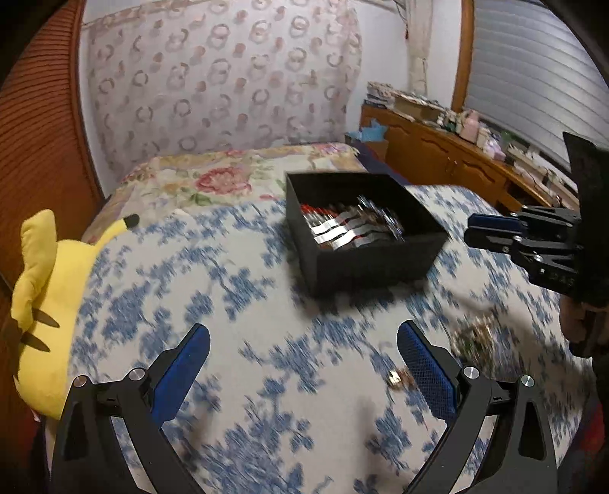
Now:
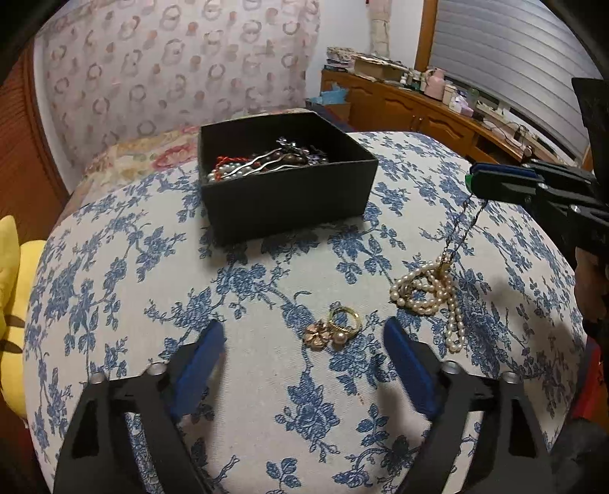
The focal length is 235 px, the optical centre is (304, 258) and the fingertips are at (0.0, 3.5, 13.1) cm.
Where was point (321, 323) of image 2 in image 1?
[399, 368]
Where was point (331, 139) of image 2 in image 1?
[405, 204]
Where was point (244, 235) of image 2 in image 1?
[333, 289]
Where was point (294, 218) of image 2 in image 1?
[379, 279]
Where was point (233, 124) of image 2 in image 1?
[319, 177]
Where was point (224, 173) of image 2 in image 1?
[312, 225]
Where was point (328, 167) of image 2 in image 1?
[414, 242]
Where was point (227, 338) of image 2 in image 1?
[326, 381]
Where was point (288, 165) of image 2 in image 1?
[372, 227]
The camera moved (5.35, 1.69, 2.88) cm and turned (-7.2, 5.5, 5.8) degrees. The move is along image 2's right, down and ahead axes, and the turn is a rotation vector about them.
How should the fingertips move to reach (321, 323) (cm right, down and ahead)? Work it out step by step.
Same point in image 1: (399, 368)
Lens distortion: too large to triangulate
Estimated depth ~ 13.3 cm
Right of the camera = (x - centre x) * depth / focal length = (321 - 304) * 13.3 / 235 = 1.0 cm
Down from the camera = (y - centre y) * depth / focal length = (323 - 258) * 13.3 / 235 = 3.7 cm
From the fingertips = (right, down, depth) - fingertips = (1.0, 3.7, 13.3) - (0.0, 3.5, 13.1) = (1.0, 0.2, 0.2) cm
Would the fingertips close on that exact spot? yes
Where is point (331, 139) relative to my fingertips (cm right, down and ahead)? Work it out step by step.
Same point in image 1: (405, 204)
Lens distortion: too large to triangulate
Estimated depth ~ 21.0 cm
Right of the camera ~ 2.7 cm
Down from the camera ~ -11.8 cm
From the fingertips = (right, down, depth) - fingertips = (2.7, -11.8, 21.0) - (0.0, 3.5, 13.1) = (2.7, -15.3, 7.9) cm
Would the fingertips close on that exact spot? no
